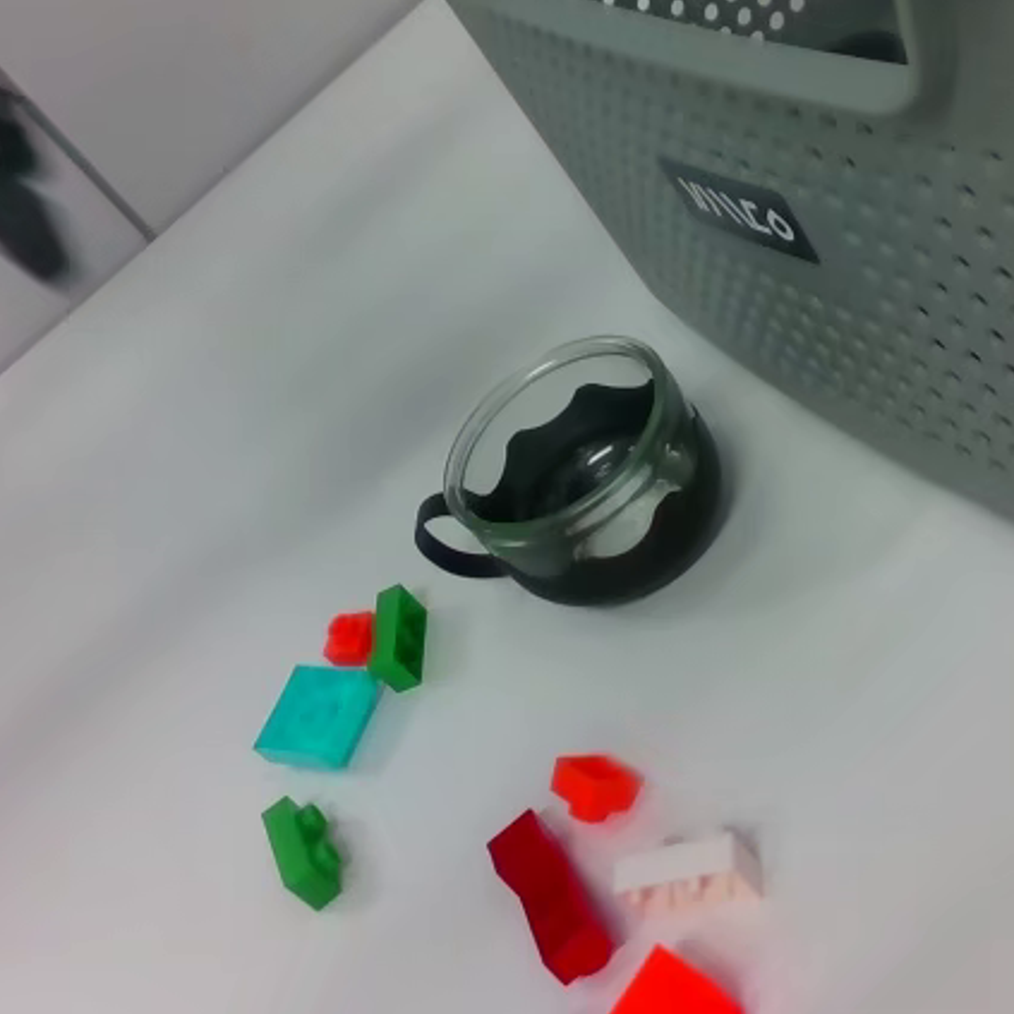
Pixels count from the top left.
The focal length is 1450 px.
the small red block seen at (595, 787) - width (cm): 2
